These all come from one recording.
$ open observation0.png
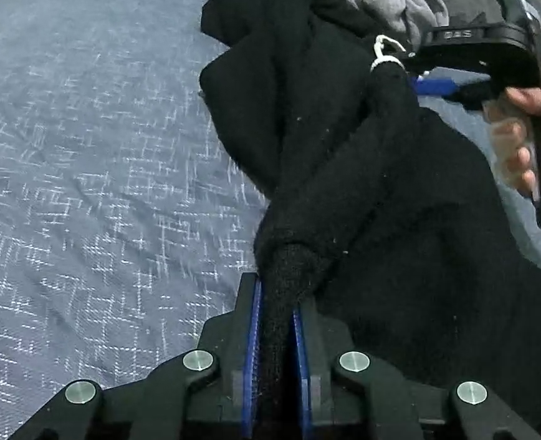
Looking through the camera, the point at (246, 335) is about nine centimetres away.
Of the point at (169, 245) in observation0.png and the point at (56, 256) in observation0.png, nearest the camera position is the point at (56, 256) in observation0.png.
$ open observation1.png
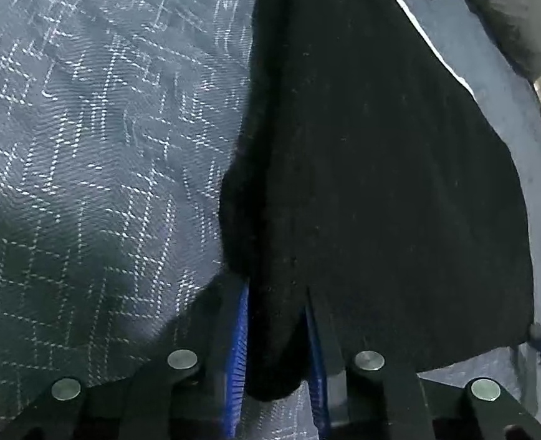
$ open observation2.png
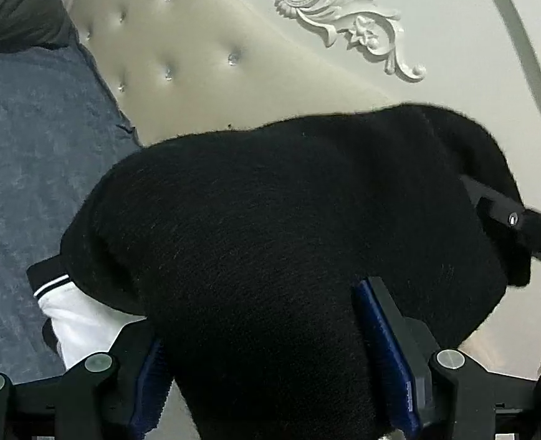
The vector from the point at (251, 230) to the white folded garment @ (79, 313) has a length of twenty-nine centimetres.
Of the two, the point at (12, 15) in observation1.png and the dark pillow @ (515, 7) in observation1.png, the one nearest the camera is the point at (12, 15) in observation1.png.
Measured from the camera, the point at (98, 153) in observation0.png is twenty-three centimetres away.
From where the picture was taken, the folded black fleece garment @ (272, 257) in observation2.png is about nine centimetres away.
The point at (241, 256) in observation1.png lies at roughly fourteen centimetres from the camera.
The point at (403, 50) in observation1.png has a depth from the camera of twenty-six centimetres.
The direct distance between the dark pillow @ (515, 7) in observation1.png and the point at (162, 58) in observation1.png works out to ninety-nine centimetres.
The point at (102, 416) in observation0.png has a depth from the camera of six centimetres.
